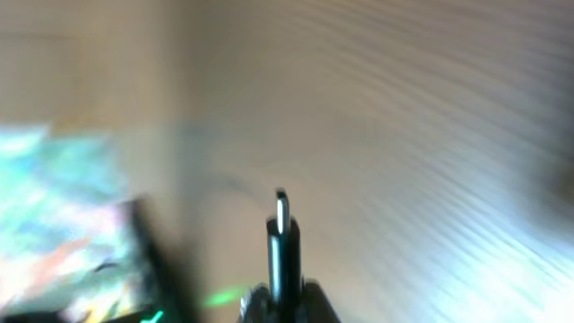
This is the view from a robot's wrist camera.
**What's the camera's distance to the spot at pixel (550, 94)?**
10.7cm

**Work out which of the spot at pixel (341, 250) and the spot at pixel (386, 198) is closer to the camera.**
the spot at pixel (386, 198)

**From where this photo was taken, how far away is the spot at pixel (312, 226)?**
20.7cm

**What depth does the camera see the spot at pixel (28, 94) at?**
71.9cm

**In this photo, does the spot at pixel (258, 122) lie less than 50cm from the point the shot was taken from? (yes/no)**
yes

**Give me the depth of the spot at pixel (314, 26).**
19.2cm

